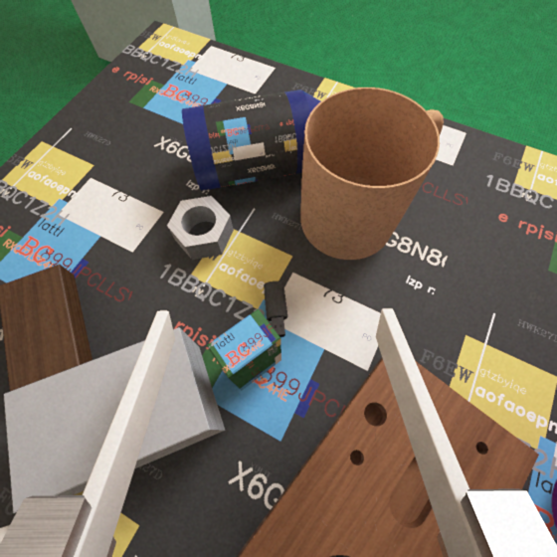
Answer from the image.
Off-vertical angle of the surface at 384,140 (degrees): 1°
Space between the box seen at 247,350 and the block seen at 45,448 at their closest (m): 0.01 meters
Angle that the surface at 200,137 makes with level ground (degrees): 30°
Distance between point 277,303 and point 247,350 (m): 0.06 meters
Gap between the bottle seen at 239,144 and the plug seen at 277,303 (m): 0.08 meters
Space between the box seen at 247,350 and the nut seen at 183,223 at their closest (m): 0.07 meters
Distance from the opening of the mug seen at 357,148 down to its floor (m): 0.08 meters
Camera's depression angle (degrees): 66°
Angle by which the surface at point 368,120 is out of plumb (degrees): 1°
